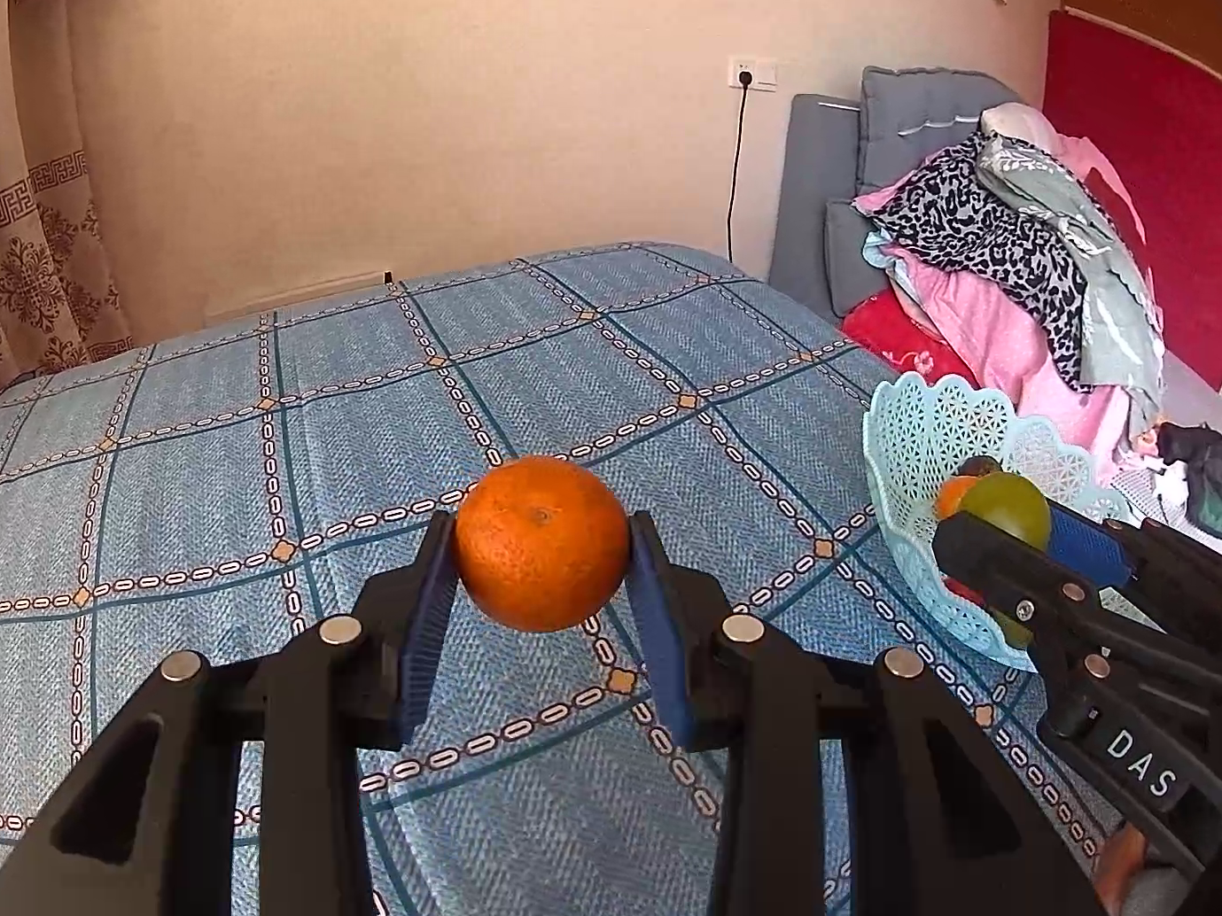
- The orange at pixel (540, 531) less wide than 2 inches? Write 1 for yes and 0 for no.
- 1
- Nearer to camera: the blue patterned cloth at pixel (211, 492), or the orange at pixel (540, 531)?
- The orange
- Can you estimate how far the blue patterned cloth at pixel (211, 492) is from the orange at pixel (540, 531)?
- 10.3 inches
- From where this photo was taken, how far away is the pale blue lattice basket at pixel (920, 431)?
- 11.1 inches
